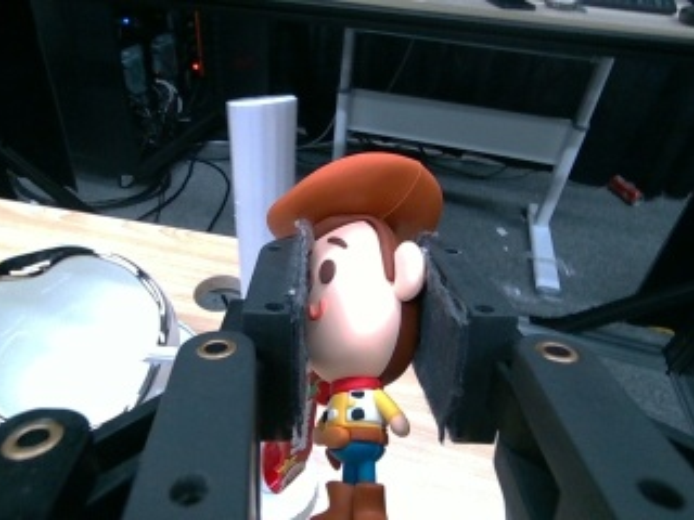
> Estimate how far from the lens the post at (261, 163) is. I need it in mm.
140
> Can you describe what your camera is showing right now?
My black gripper is around the head of a cowboy toy above a light wooden table, with a shiny rounded object on the left and a desk frame and cables in the background.
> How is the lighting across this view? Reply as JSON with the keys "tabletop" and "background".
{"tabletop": "bright, overexposed in places", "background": "dim"}
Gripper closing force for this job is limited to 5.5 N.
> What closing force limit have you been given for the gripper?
The gripper's closing force is limited to 5.5 N.
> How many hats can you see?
Just one
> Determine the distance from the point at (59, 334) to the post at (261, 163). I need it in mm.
270
